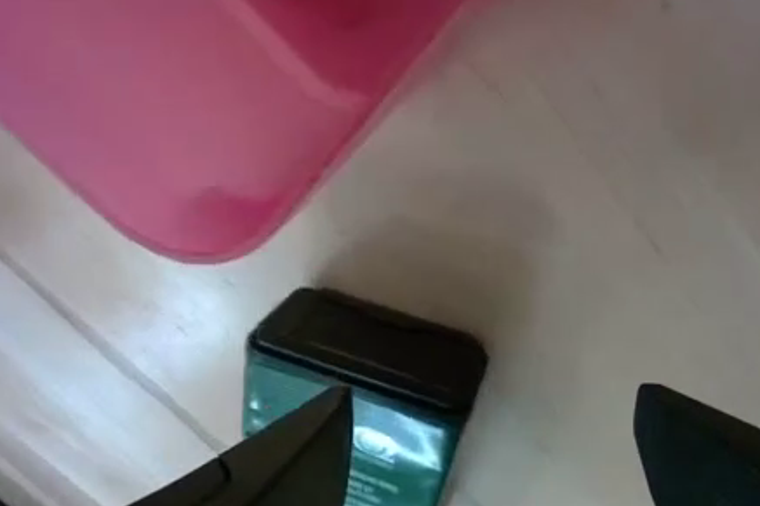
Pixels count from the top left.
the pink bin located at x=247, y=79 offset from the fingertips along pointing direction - 3.6 cm
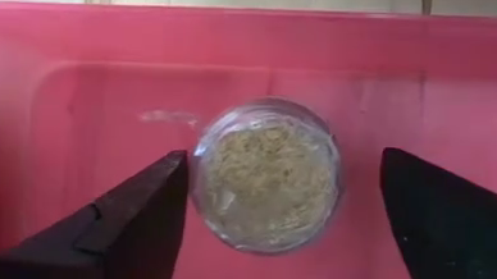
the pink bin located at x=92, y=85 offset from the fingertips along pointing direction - 5.4 cm
